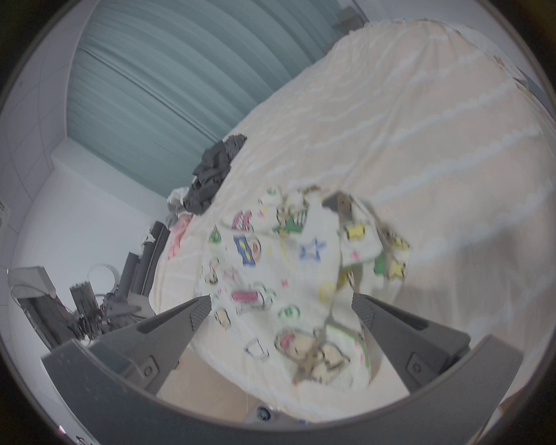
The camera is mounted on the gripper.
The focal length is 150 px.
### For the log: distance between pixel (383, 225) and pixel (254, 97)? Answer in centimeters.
158.2 cm

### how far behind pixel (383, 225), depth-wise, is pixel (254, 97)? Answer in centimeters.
100.8 cm

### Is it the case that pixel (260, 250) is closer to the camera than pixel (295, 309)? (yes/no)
no

